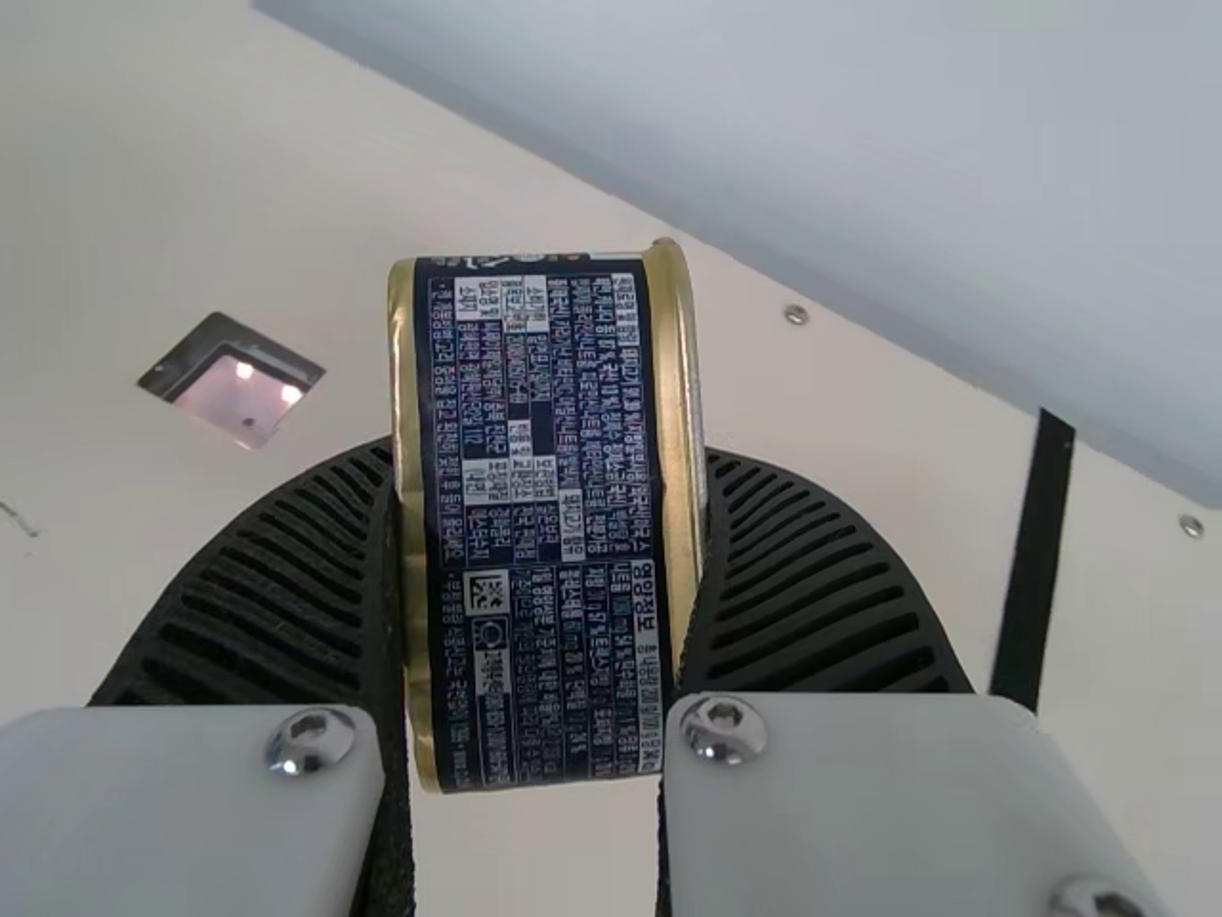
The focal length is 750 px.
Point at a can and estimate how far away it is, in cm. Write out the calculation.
Pixel: (548, 438)
Opposite edges: (538, 257), (566, 780)
Apparent size = sqrt((566 - 538)**2 + (780 - 257)**2) = 524 px
Physical size ~ 7.7 cm
Depth = focal length * physical size / apparent size = 750 * 7.7 / 524 = 11.0 cm
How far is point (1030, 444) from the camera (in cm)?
42.8
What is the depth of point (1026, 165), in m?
0.386
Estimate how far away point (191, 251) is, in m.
0.371
